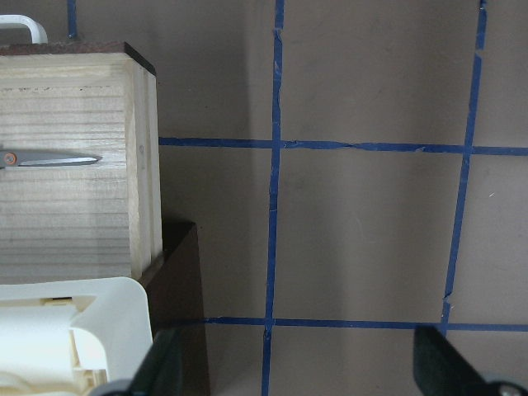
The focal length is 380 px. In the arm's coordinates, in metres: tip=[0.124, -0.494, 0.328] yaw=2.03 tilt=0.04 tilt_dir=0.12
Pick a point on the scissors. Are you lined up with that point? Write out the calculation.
Scissors: pixel (10, 157)
Going straight down, the gripper lands at: (279, 209)
Gap right in the image ≈ -0.255 m
Gap up in the image ≈ 0.076 m
Image right, in the arm's axes = (cos(yaw), sin(yaw)) = (cos(2.03), sin(2.03)) = (-0.443, 0.896)
Image up, in the arm's axes = (-sin(yaw), cos(yaw)) = (-0.896, -0.443)
Move = gap right × image right + gap up × image up = -0.255 × (-0.443, 0.896) + 0.076 × (-0.896, -0.443) = (0.045, -0.262) m
Goal = tip + move = (0.124, -0.494) + (0.045, -0.262) = (0.169, -0.756) m
Length of the move = √(0.045² + (-0.262)²) = 0.266 m
Lined up (within 0.02 m)? 0.266 ≥ 0.02, so no
